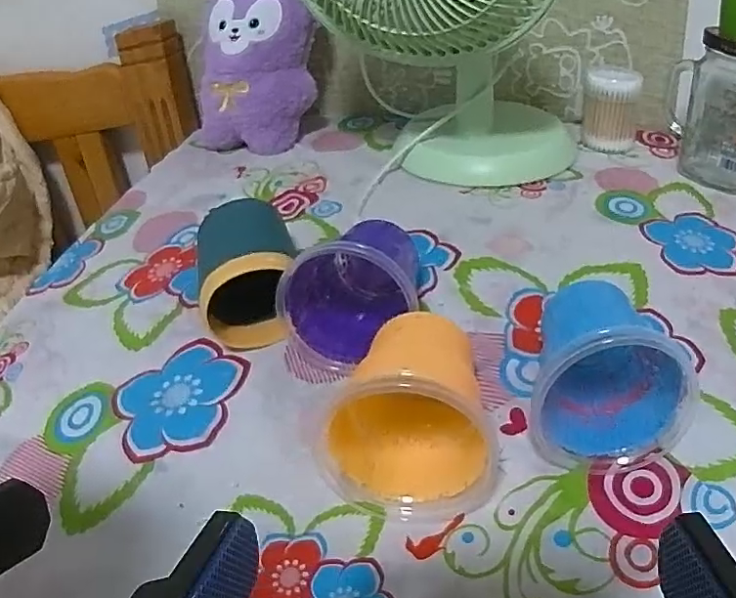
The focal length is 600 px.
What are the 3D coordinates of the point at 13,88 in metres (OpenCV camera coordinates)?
(-0.515, -0.308, 0.718)

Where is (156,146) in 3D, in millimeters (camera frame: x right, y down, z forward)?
(-271, -196, 717)

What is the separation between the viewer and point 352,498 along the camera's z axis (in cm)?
27.4

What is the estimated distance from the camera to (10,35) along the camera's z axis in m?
0.711

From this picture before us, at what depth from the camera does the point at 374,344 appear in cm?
28.4

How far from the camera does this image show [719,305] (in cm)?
35.0

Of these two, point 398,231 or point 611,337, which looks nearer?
point 611,337

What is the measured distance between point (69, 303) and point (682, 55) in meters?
0.629

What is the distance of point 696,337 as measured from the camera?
32.8cm

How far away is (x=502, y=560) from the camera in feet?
0.775

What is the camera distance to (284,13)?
558mm

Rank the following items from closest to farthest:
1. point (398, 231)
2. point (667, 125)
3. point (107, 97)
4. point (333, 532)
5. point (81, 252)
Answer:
1. point (333, 532)
2. point (398, 231)
3. point (81, 252)
4. point (667, 125)
5. point (107, 97)

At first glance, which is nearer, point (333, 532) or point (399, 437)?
point (333, 532)

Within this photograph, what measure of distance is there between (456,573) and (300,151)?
0.476m

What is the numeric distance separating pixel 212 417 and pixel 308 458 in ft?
0.221

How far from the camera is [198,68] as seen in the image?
27.45 inches

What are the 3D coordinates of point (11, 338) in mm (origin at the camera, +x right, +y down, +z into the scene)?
(-287, 24, 420)

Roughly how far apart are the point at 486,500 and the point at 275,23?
1.638 feet

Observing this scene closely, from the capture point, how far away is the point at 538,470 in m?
0.271

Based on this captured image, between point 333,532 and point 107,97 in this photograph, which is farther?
point 107,97

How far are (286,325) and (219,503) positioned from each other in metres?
0.107

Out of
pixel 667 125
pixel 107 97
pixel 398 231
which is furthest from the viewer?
pixel 107 97

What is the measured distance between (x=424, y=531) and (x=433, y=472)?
30mm
